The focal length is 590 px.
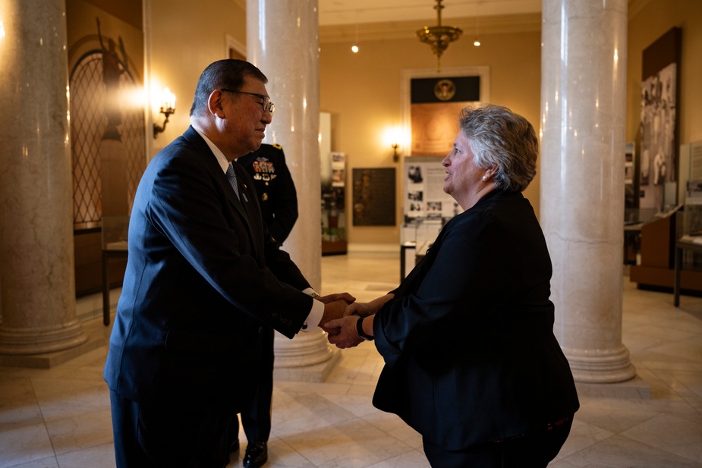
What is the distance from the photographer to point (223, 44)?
439 inches

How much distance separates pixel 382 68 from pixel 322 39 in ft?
5.64

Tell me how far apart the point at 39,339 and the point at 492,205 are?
497cm

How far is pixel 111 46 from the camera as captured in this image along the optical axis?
748 cm

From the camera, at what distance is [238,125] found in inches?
79.8

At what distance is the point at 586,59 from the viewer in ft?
13.9

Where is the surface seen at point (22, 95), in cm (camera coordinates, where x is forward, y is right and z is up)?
(519, -288, 122)

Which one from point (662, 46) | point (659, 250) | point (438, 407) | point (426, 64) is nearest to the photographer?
point (438, 407)

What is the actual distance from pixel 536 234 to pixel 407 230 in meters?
6.93

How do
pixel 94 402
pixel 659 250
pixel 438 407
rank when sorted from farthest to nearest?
pixel 659 250, pixel 94 402, pixel 438 407

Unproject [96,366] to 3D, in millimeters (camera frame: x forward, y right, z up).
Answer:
(5156, -2209, -1154)

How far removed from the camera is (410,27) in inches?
580

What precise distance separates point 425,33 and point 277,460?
968cm

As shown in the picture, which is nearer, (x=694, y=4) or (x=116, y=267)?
(x=116, y=267)

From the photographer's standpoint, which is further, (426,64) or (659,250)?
(426,64)

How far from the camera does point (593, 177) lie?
4.26 meters

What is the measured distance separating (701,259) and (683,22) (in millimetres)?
4497

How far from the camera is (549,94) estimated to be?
4.39 meters

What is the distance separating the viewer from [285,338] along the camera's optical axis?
4.71 m

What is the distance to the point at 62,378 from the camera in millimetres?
4836

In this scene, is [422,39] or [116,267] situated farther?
[422,39]

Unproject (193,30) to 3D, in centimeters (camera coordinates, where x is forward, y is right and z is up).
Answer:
(990, -263, 340)

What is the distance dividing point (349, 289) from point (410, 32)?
817 cm
